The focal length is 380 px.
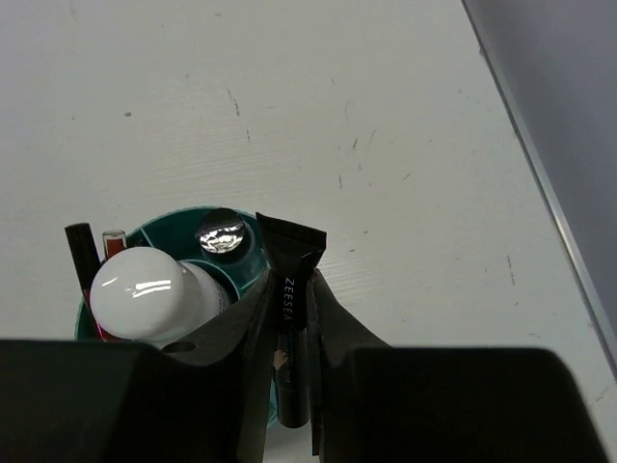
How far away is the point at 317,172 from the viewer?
36.4cm

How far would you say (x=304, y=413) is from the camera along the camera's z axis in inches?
5.96

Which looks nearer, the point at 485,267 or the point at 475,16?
the point at 485,267

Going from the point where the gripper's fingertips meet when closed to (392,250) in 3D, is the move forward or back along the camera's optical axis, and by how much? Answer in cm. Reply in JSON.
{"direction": "forward", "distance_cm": 19.0}

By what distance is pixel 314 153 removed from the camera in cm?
37.1

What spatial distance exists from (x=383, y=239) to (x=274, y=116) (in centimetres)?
16.7

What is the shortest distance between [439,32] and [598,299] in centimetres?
32.0

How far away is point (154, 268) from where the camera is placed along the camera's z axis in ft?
0.465

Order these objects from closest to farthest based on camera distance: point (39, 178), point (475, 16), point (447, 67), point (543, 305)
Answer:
point (543, 305) → point (39, 178) → point (447, 67) → point (475, 16)

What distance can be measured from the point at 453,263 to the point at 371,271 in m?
0.074

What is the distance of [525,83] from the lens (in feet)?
1.333

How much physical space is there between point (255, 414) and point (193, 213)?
18.5cm

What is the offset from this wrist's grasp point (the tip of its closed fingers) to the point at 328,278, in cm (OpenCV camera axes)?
(2.3, 1.9, 18.1)

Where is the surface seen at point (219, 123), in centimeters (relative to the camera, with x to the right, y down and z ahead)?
(-9.1, -11.4, 38.1)

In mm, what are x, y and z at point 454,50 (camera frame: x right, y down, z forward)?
(161, -206, 414)

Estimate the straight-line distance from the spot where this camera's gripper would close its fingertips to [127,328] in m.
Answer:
0.063

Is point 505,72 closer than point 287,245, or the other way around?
point 287,245

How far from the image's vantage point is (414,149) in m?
0.373

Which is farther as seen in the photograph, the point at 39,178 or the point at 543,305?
the point at 39,178

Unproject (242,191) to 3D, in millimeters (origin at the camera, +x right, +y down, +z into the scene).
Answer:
(-63, -43, 357)

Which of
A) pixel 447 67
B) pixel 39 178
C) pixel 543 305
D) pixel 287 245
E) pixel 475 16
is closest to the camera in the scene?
pixel 287 245

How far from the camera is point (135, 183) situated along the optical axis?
359 mm

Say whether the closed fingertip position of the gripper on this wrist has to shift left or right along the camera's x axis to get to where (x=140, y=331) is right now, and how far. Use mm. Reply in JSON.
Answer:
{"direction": "left", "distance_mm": 55}

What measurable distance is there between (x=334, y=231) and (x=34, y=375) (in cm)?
31.6

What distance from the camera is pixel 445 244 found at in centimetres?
34.2

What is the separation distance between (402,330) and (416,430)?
11.90 inches

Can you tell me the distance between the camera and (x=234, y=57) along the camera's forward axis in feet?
1.342
